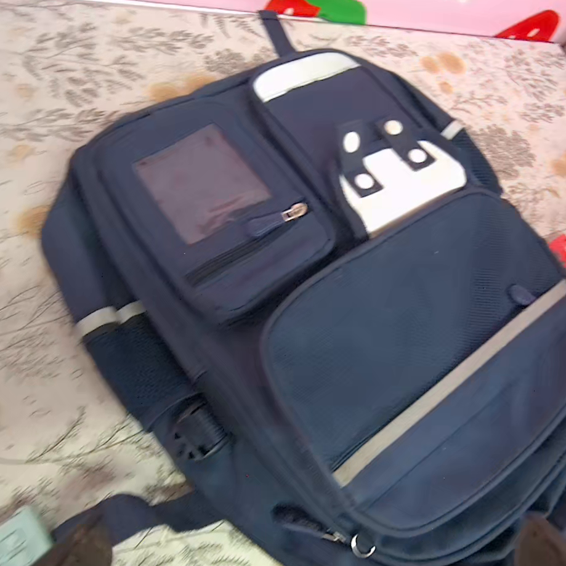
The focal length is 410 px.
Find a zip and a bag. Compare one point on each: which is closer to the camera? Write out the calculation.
Zip: pixel (265, 227), depth ≈ 30.6 cm
Bag: pixel (339, 327), depth ≈ 26.7 cm
Compare the depths: 26.7 < 30.6
Closer: bag
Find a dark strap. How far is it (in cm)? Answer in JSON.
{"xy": [125, 509], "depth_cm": 27.0}
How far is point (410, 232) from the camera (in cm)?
30.7
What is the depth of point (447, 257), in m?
0.308
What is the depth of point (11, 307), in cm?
29.8
